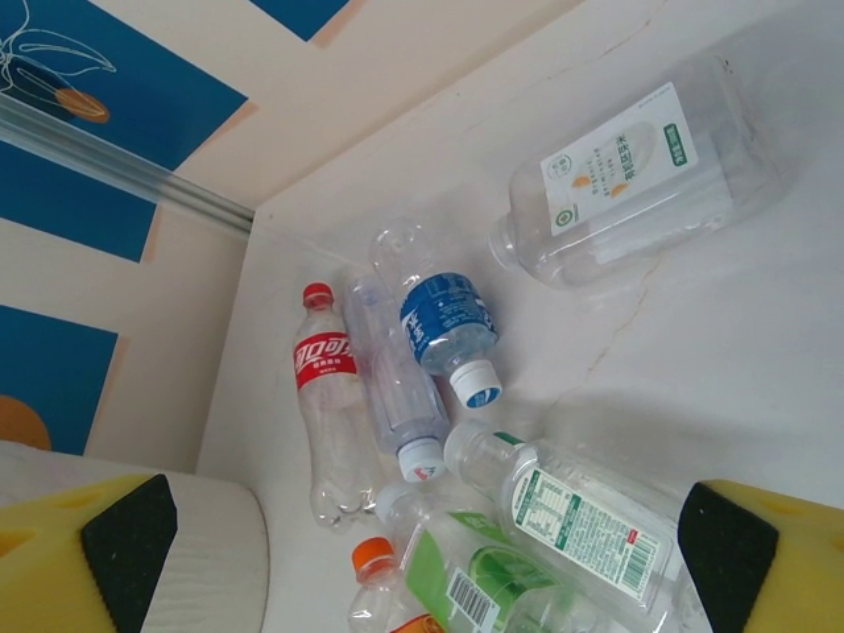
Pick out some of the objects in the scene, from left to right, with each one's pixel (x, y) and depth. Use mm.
- clear plastic bottle: [347, 475]; 407 mm
- clear plastic bottle: [383, 603]; 333 mm
- clear plastic bottle: [412, 425]; 369 mm
- clear plastic bottle: [450, 330]; 349 mm
- clear plastic bottle: [459, 565]; 282 mm
- clear plastic bottle: [613, 533]; 224 mm
- clear plastic bottle: [686, 158]; 261 mm

